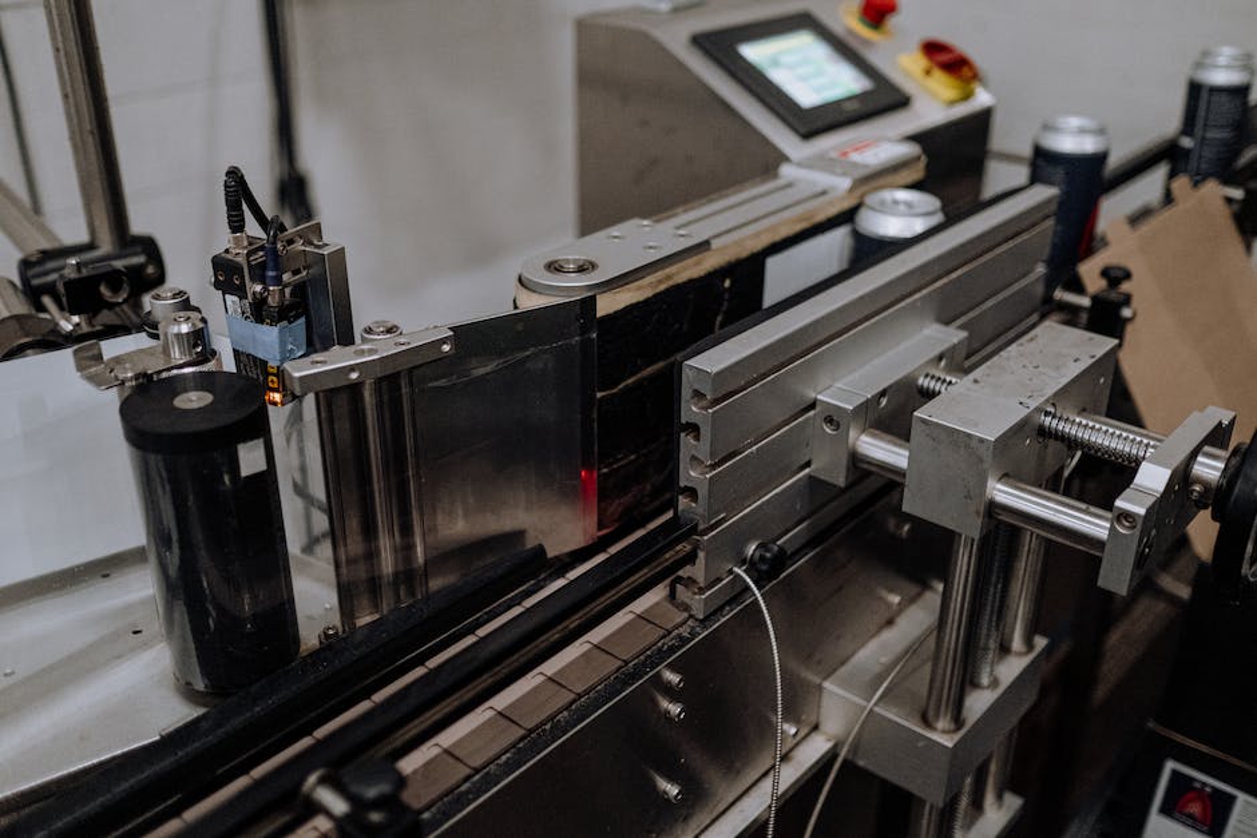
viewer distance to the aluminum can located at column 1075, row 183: 4.9 feet
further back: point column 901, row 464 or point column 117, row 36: Point column 117, row 36
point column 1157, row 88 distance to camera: 6.5 feet
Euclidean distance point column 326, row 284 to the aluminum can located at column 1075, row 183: 2.4 feet
